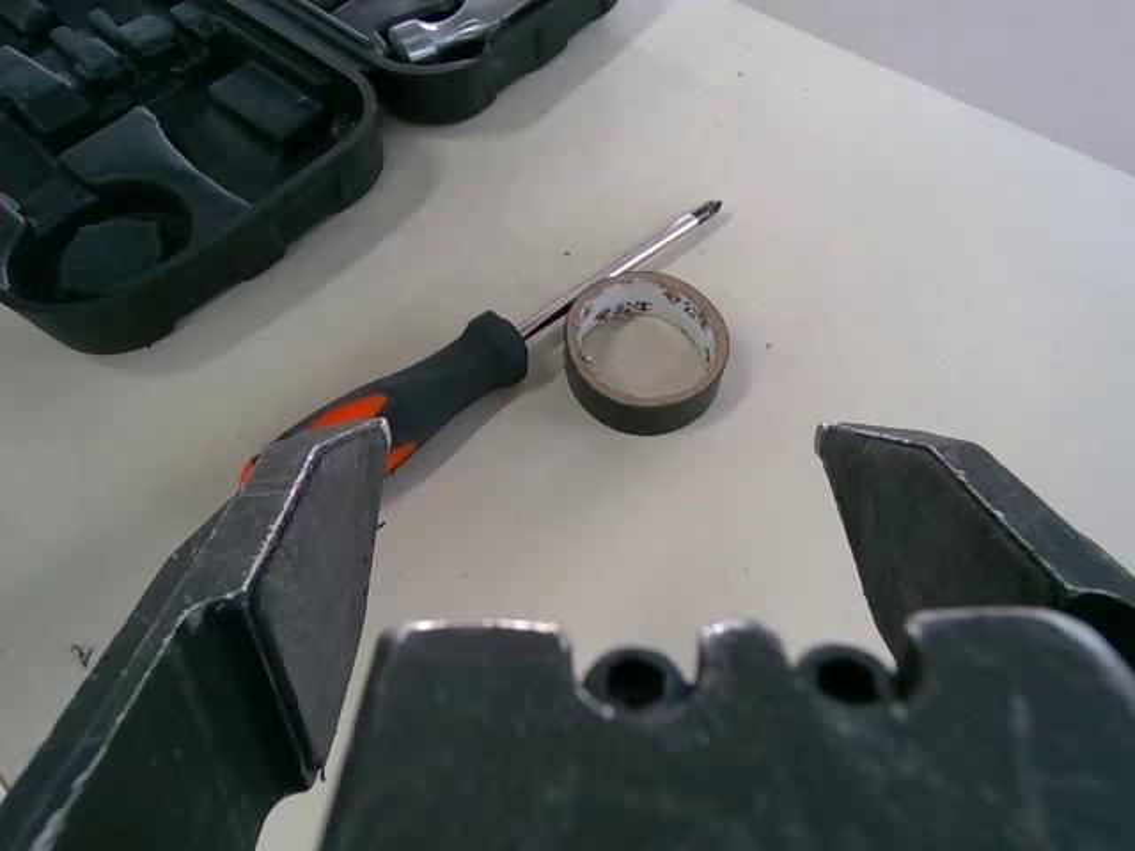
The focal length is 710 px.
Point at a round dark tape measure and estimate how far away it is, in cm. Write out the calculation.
Pixel: (635, 293)
Opposite edges: (566, 353), (727, 353)
Size in pixels = 727 - 566 = 161 px
Real size ~ 4.9 cm
Distance = focal length * real size / size in pixels = 710 * 4.9 / 161 = 21.6 cm
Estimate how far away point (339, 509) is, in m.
0.081
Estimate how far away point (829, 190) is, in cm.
26.7
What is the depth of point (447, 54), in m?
0.268
